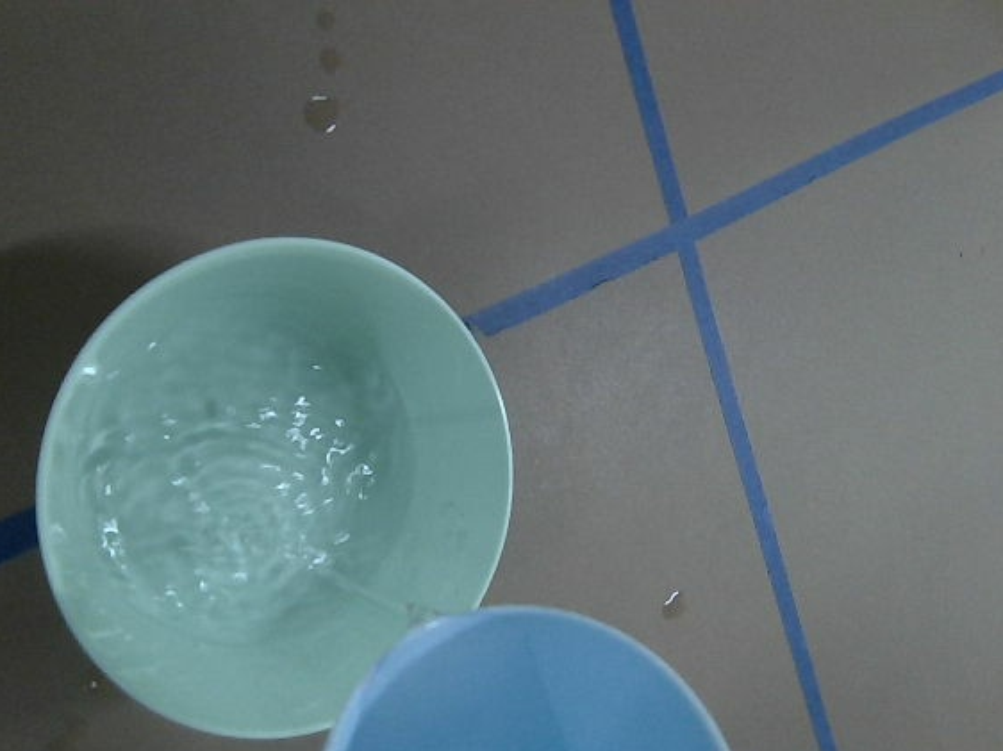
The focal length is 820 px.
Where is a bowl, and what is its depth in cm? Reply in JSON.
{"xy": [277, 464], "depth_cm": 23.8}
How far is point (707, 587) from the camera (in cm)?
33.5
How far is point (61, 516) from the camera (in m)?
0.184
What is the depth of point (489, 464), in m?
0.230
